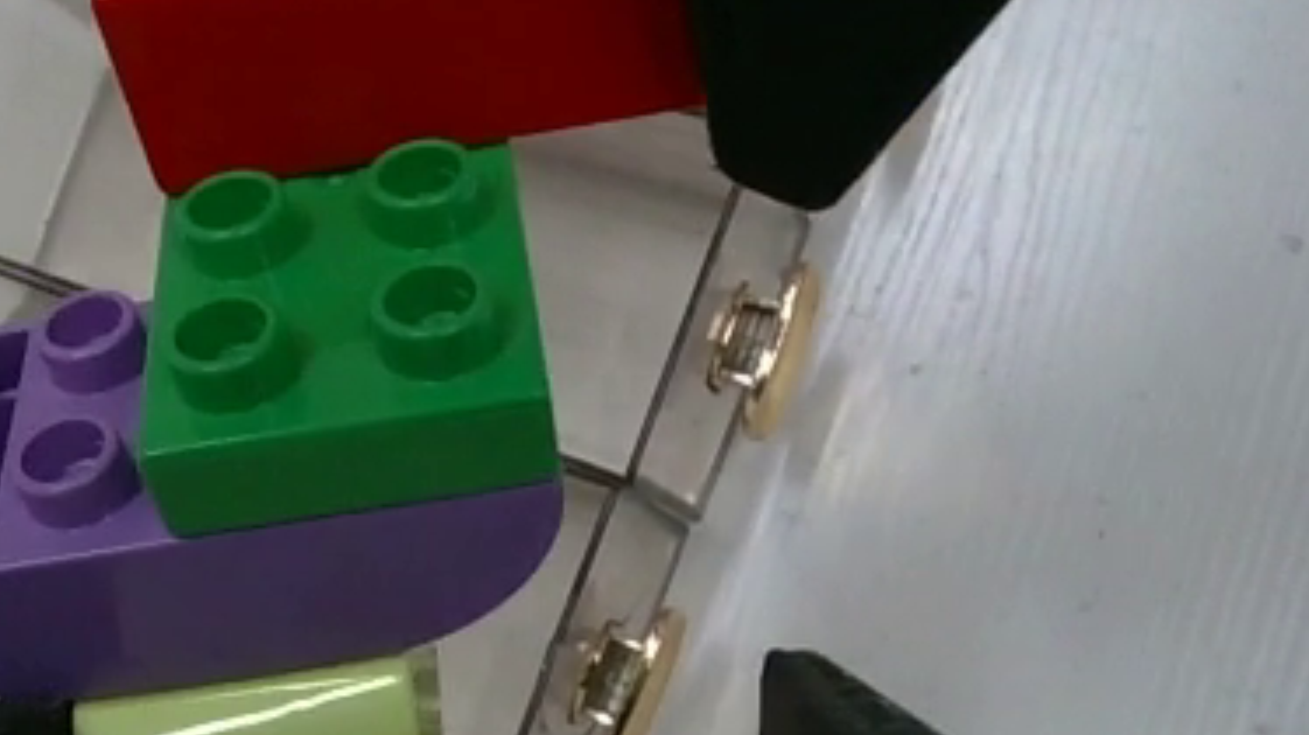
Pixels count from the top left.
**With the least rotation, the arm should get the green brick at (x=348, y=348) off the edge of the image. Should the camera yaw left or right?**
Right.

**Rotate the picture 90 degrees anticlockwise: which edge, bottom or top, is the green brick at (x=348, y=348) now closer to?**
Bottom.

